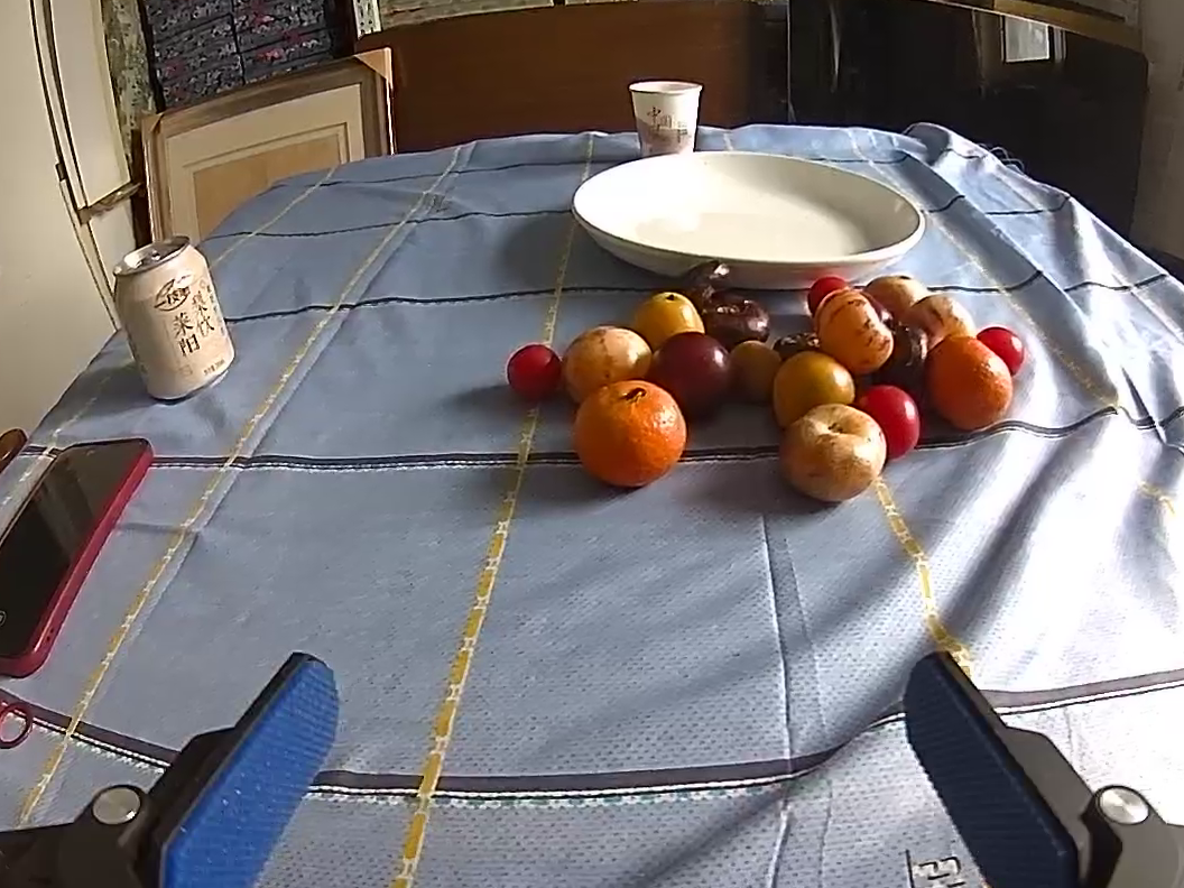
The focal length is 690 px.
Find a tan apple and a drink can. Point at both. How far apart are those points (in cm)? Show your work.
Tan apple: at (832, 454), depth ≈ 25.9 cm
Drink can: at (173, 333), depth ≈ 34.0 cm
Gap across the image ≈ 35.3 cm
Depth gap = 34.0 − 25.9 = 8.1 cm
Distance = √(gap across the image² + depth gap²) = √(35.3² + 8.1²) = 36.2 cm
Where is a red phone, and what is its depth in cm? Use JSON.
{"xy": [53, 552], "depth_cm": 25.5}
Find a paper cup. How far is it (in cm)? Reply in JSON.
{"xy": [664, 118], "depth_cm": 62.1}
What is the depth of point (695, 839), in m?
0.16
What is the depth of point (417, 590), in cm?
24.5
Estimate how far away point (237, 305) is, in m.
0.46
